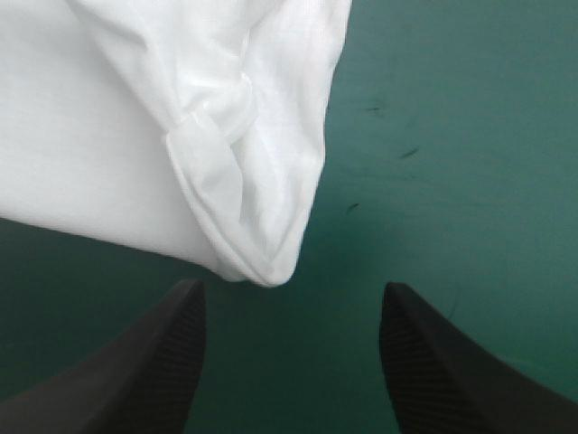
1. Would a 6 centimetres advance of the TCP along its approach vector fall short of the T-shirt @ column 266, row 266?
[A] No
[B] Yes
[A]
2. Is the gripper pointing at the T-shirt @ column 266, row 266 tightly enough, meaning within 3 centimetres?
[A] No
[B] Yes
[B]
